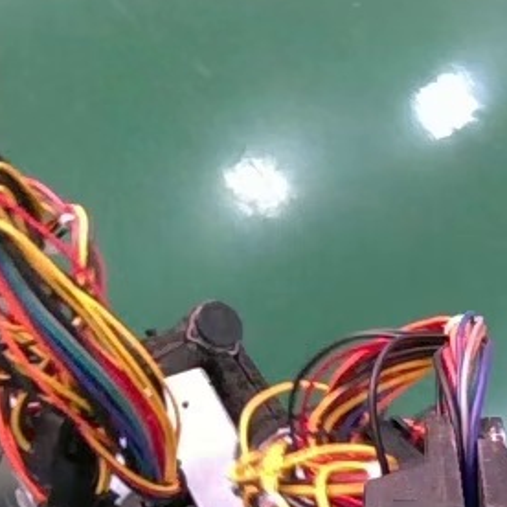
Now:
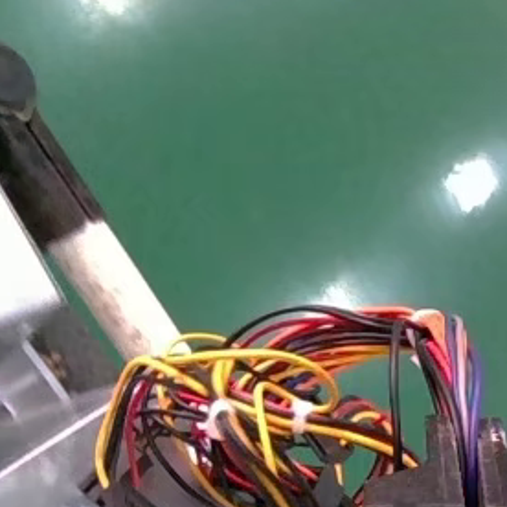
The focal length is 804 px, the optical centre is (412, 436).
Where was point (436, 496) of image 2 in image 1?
on the gripper
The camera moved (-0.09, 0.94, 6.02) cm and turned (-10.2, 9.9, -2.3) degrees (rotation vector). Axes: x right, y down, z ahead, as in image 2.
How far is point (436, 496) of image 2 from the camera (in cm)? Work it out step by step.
In image 1: it moves with the camera, so can't triangulate
Depth ~ 13.2 cm
